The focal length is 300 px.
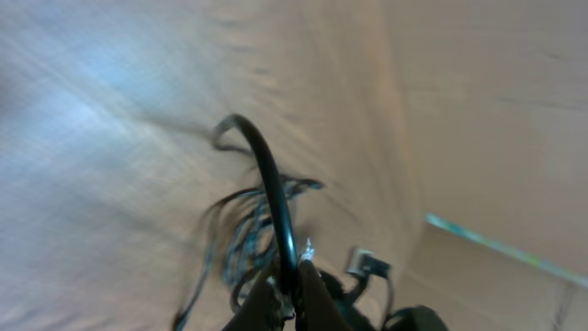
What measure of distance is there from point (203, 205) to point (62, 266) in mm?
124

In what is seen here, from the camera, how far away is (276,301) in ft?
0.217

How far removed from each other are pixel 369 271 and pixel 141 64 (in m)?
0.359

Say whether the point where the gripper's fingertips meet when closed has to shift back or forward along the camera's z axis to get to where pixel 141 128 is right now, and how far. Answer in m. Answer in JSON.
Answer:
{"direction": "forward", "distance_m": 0.145}

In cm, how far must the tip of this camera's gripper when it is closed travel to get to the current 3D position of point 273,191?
2.6

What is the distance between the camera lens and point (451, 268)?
42.29 inches

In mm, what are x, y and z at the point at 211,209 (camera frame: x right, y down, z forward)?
(-89, 46, 320)

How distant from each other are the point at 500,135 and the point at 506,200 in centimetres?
27.8

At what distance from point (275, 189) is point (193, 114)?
20.3cm

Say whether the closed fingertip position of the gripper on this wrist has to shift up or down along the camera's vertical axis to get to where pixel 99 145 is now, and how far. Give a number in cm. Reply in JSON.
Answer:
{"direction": "up", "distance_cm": 4.9}

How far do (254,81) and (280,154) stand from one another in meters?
0.102

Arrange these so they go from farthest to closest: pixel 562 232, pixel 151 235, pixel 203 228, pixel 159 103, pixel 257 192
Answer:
pixel 562 232 → pixel 257 192 → pixel 203 228 → pixel 151 235 → pixel 159 103

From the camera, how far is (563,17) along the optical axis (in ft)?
1.182

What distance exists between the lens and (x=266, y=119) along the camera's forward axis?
0.344 metres

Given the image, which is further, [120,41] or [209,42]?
[209,42]

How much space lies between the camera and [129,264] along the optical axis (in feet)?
0.873

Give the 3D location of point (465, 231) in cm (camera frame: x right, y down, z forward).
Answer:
(62.1, 23.7, 107.9)

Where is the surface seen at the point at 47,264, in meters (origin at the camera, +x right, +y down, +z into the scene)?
(-0.181, 0.072, 0.216)

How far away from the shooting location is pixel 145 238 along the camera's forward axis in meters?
0.271

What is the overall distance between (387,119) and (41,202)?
54.9 cm

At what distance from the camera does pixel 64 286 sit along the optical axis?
0.755 ft

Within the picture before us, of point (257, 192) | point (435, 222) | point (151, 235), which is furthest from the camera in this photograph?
point (435, 222)

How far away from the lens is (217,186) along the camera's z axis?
1.043 feet

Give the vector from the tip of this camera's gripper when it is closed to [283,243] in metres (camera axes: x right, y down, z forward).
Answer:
(-0.002, -0.011, -0.006)

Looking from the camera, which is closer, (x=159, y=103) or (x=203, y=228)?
(x=159, y=103)

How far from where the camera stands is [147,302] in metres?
0.292

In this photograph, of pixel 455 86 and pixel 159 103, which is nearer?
pixel 159 103
